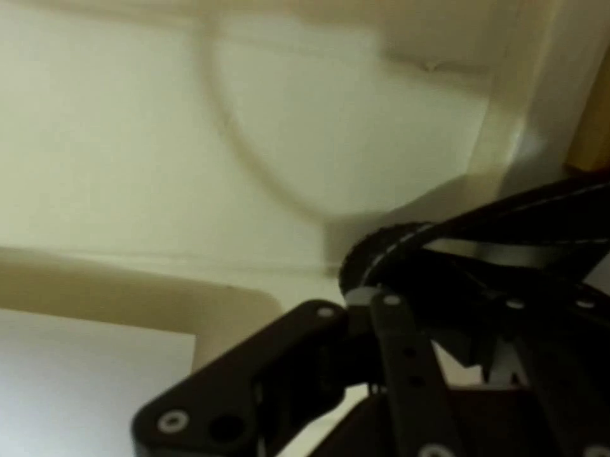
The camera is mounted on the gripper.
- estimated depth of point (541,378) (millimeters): 88
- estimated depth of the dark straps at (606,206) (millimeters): 144
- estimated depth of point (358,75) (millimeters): 162
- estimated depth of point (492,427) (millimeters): 84
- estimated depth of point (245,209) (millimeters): 174
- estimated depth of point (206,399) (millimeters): 89
